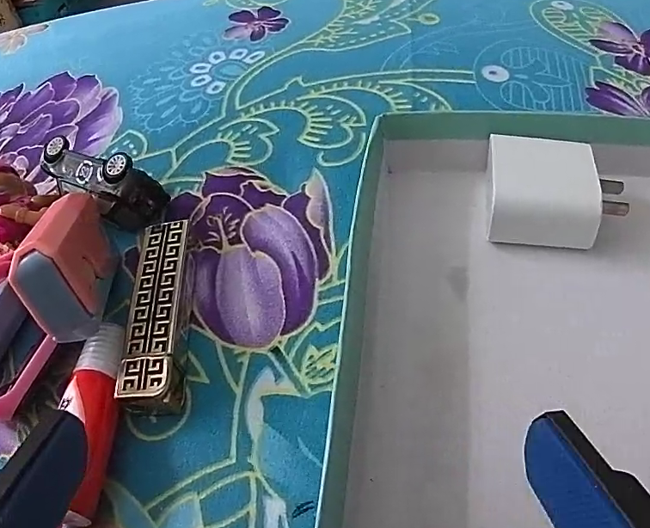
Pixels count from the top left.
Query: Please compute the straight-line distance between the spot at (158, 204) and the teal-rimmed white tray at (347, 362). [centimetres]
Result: A straight line from the spot at (158, 204) to the teal-rimmed white tray at (347, 362) would be 12.3 centimetres long.
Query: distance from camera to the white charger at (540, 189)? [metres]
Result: The white charger at (540, 189) is at a depth of 0.176 metres.
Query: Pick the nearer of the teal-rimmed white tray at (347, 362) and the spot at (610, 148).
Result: Of the teal-rimmed white tray at (347, 362) and the spot at (610, 148), the shallower in depth is the teal-rimmed white tray at (347, 362).
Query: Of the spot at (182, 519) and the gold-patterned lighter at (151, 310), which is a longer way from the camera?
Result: When the spot at (182, 519) and the gold-patterned lighter at (151, 310) are compared by camera distance, the farther is the gold-patterned lighter at (151, 310).
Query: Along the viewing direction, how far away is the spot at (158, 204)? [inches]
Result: The distance between the lens and the spot at (158, 204) is 8.9 inches.
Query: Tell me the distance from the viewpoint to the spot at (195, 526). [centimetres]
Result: Relative to the camera, the spot at (195, 526) sits at a depth of 14.6 centimetres.
